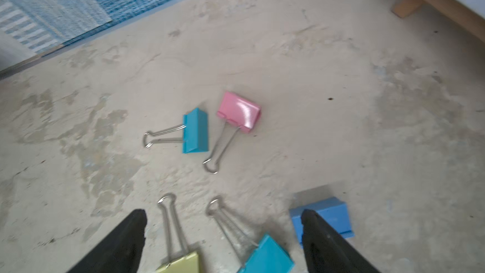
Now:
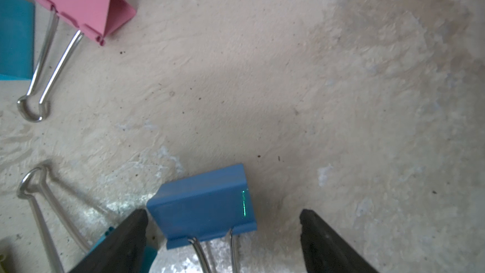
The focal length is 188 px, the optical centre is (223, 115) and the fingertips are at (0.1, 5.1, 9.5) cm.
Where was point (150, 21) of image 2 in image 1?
[269, 119]
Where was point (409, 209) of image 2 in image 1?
[456, 228]
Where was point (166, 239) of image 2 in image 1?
[297, 244]
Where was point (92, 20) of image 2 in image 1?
[246, 122]
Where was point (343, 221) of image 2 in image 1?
[410, 235]
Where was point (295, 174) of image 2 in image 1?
[370, 204]
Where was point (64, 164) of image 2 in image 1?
[227, 198]
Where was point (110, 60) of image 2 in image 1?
[249, 140]
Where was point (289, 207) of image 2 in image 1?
[370, 225]
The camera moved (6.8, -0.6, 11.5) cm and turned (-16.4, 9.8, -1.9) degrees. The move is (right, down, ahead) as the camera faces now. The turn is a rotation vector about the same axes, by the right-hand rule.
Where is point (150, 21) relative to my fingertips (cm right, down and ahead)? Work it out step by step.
Match in image 1: (269, 119)
Lens distortion: small
With the camera's turn undone = (269, 119) rotated by (16.4, -9.8, 1.9) degrees = (238, 66)
Parallax in x = 238 - 150 = 88 px
Pixels from centre = 238 - 223 = 15 px
Depth = (focal length * move right - pixels from centre * move ahead) / parallax = (188 * 6.8 - 15 * 11.5) / 88 = (1278.4 - 172.5) / 88 = 1105.9 / 88 = 12.6 cm
Right of the camera ≈ -4.9 cm
Down from the camera ≈ -5.9 cm
Offset = (right, down, depth) - fingertips = (-4.9, -5.9, 12.6) - (0.1, 5.1, 9.5) = (-5.0, -11.0, 3.1) cm
Is that point where the fingertips would close? no
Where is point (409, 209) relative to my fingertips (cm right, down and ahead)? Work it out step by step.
Match in image 1: (456, 228)
Lens distortion: small, but non-square pixels can throw off triangulation
Depth ≈ 10.8 cm
Right of the camera ≈ 10.7 cm
Down from the camera ≈ 5.0 cm
Offset = (right, down, depth) - fingertips = (10.7, 5.0, 10.8) - (0.1, 5.1, 9.5) = (10.6, -0.1, 1.3) cm
Is that point where the fingertips would close? no
